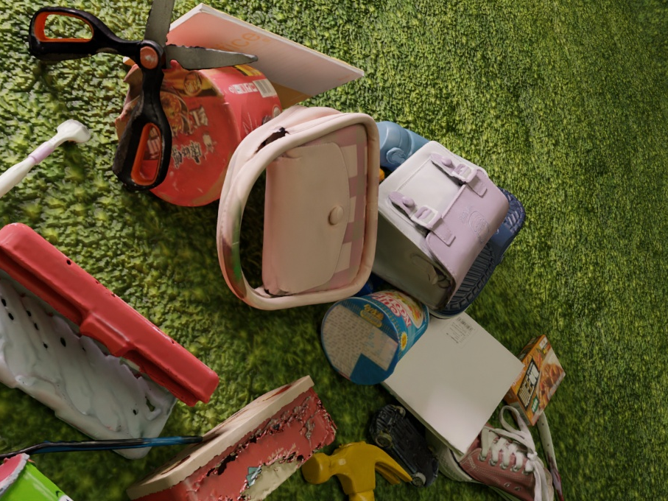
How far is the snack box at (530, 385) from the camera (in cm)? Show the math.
Edges: (546, 337), (507, 403)
Actual span across the line of sight ≈ 11.5 cm
Apparent span = √((546 − 507)² + (403 − 337)²) = 77 px
Focal length ≈ 680 px
Distance from the camera = focal length × actual span / apparent span = 680 × 11.5 / 77 = 101.6 cm
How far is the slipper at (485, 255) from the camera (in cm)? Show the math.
Edges: (516, 197), (449, 317)
Actual span across the line of sight ≈ 19.1 cm
Apparent span = √((516 − 449)² + (317 − 197)²) = 137 px
Distance from the camera = focal length × actual span / apparent span = 680 × 19.1 / 137 = 94.8 cm
